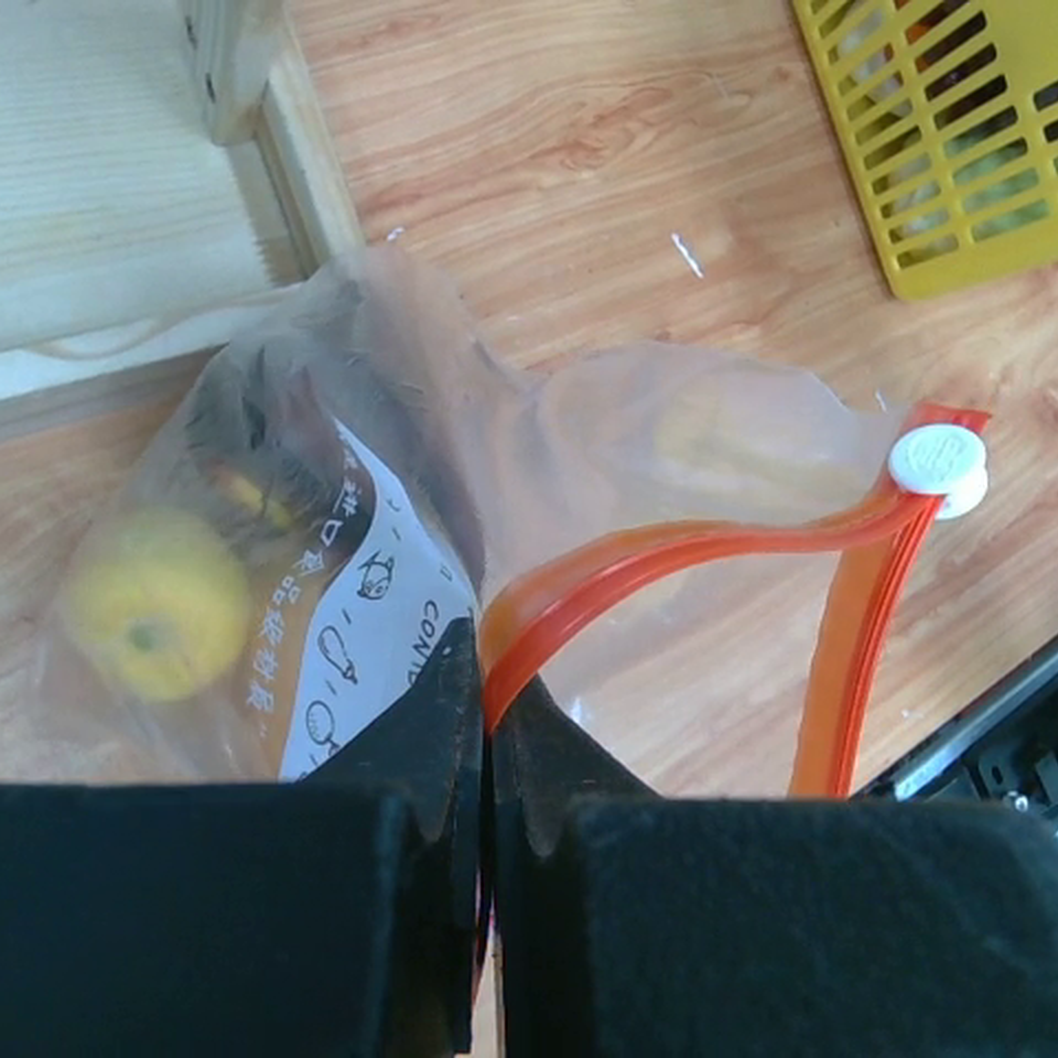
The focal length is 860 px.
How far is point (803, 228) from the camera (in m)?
0.479
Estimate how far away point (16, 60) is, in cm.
33.6
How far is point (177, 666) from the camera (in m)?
0.318
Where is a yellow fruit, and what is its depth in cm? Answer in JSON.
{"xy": [155, 607], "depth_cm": 31.4}
